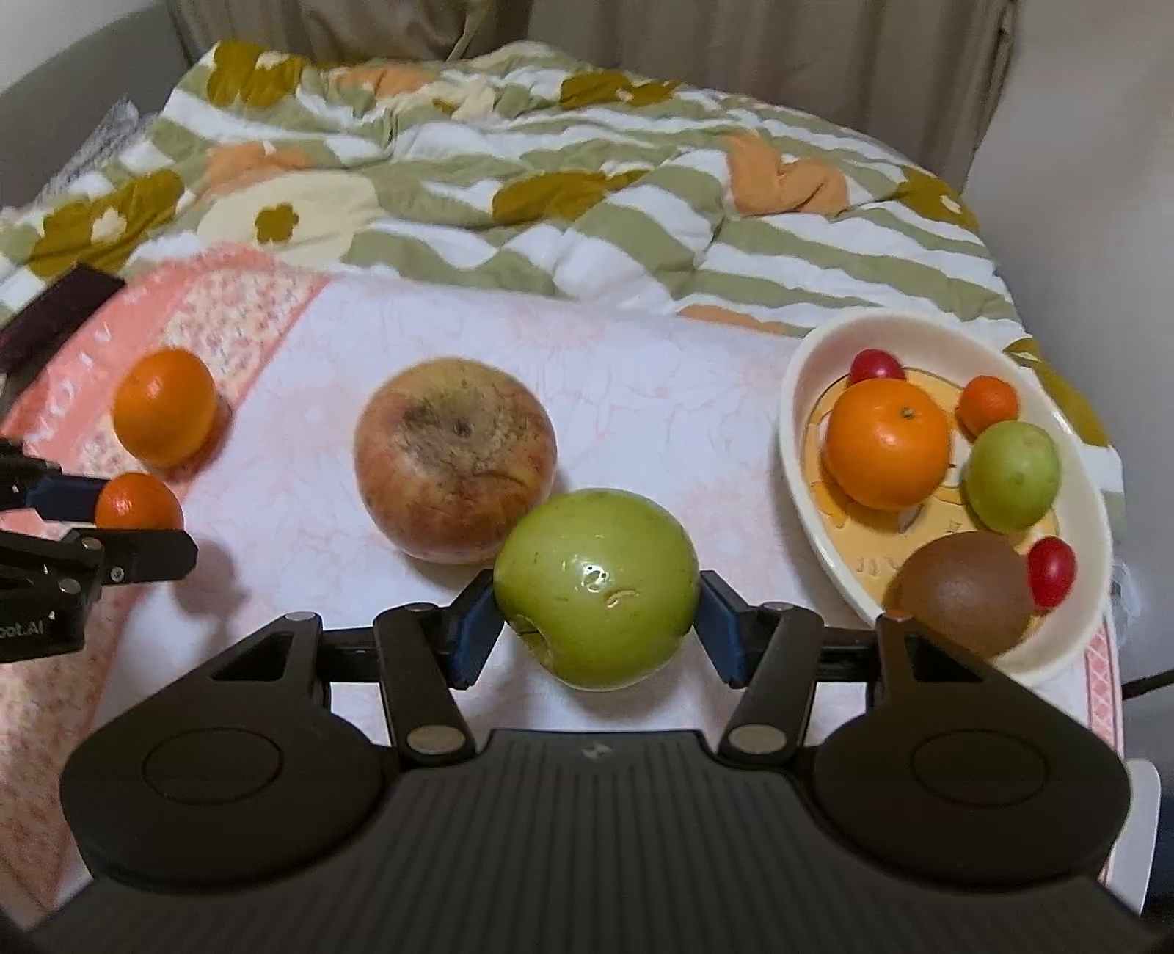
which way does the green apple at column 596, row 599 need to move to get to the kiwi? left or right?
Right
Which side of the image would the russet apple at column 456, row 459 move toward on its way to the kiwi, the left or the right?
Right
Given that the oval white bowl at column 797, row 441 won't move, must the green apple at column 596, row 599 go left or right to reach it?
Right
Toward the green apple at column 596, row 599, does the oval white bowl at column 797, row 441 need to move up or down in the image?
Down
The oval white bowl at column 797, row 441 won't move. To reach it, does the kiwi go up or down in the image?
Up
